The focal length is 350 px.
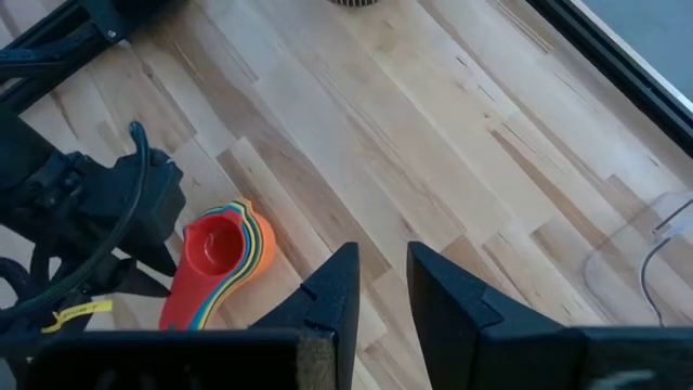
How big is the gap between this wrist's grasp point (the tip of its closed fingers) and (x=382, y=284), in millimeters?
282

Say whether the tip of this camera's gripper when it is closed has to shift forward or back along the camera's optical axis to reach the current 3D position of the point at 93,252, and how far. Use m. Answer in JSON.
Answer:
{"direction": "forward", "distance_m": 0.120}

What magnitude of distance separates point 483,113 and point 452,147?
2.12 inches

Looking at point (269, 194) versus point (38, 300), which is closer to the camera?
point (38, 300)

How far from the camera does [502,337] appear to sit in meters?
0.053

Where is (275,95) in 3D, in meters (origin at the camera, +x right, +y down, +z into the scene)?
(-0.094, -0.122, 0.427)

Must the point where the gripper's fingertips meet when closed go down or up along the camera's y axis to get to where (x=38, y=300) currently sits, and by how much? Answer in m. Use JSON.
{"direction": "down", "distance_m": 0.047}

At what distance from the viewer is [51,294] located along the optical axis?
0.219 meters

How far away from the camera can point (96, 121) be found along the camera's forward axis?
1.468 ft

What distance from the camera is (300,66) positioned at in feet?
1.408

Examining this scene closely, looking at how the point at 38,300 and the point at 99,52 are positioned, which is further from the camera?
the point at 99,52

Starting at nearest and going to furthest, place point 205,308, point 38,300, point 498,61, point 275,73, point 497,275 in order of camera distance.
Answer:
point 38,300, point 205,308, point 497,275, point 498,61, point 275,73

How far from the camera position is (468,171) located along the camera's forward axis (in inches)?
15.30

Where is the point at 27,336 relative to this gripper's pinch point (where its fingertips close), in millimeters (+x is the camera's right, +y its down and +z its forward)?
(-209, 67, 103)

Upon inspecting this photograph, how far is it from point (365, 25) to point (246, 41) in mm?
152

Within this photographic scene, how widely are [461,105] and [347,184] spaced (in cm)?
16.0

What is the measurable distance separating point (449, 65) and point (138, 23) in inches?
15.41

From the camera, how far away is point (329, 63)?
426 mm

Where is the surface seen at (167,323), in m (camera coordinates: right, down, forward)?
(-0.178, 0.122, 0.335)

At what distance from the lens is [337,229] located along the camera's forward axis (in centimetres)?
39.4

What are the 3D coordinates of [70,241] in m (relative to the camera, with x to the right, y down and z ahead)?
(-0.194, 0.031, 0.239)

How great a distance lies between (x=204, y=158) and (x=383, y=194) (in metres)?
0.221

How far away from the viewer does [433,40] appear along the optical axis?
0.416 meters

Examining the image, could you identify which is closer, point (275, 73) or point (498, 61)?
point (498, 61)

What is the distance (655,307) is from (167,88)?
60.2 cm

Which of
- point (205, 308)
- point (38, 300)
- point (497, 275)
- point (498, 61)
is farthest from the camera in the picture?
point (498, 61)

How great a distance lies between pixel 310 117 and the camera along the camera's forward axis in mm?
418
